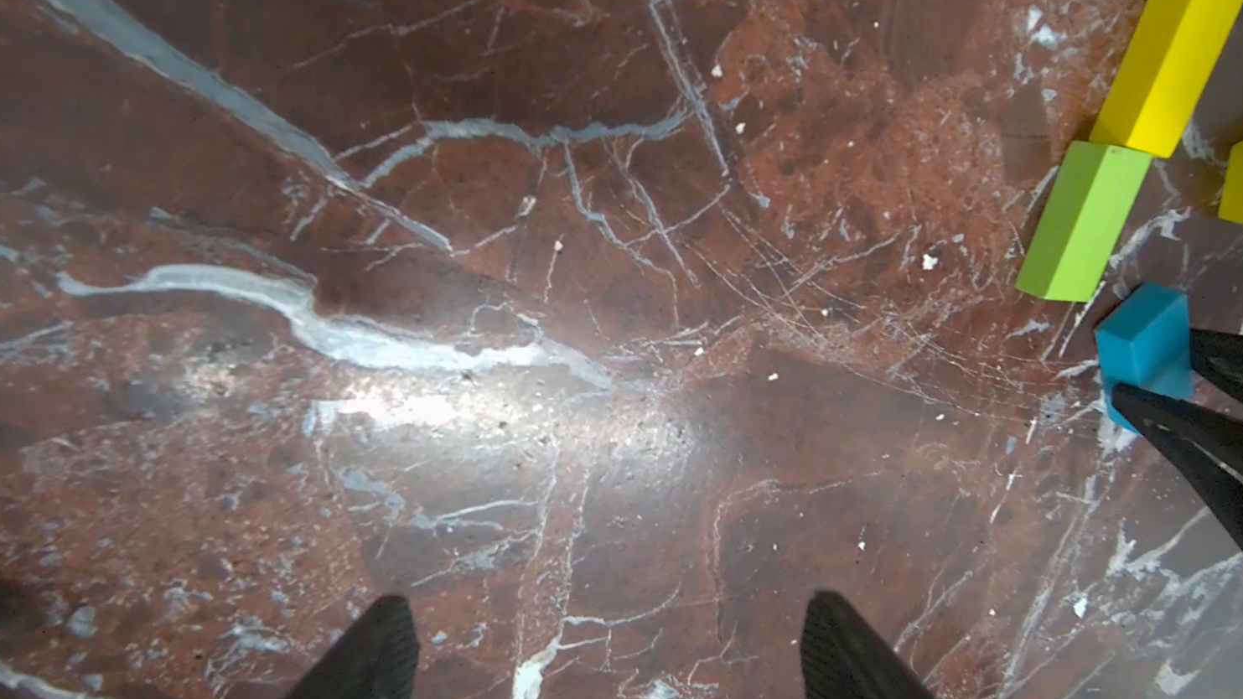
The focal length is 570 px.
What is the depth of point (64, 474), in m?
0.13
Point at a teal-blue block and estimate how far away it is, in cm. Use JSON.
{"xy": [1145, 336], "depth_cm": 22.3}
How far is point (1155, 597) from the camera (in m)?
0.35
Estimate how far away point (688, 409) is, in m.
0.18
